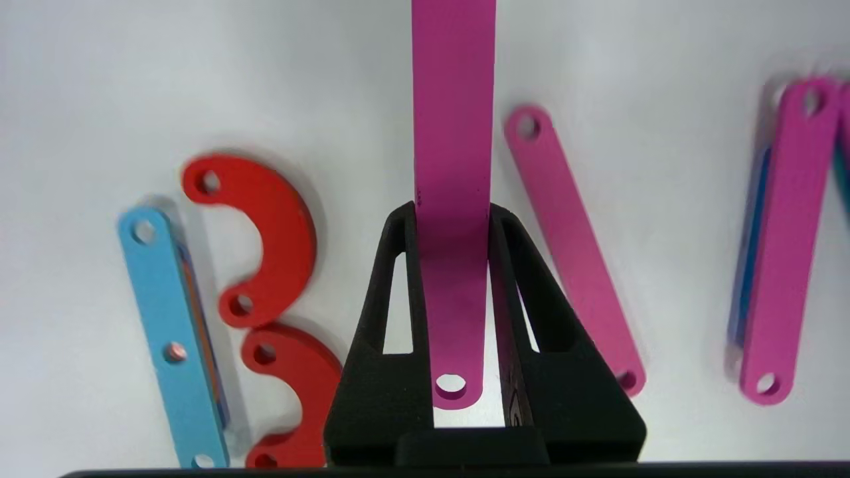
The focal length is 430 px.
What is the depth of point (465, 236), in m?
0.118
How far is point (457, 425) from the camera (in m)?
0.188
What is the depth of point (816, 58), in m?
0.168
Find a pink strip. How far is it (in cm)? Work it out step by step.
Location: (529, 131)
Edges: (520, 108), (631, 395)
Size in pixels = √((631 - 520)² + (395 - 108)²) = 308 px
Physical size ≈ 12.8 cm
Distance = focal length × physical size / size in pixels = 430 × 12.8 / 308 = 17.9 cm
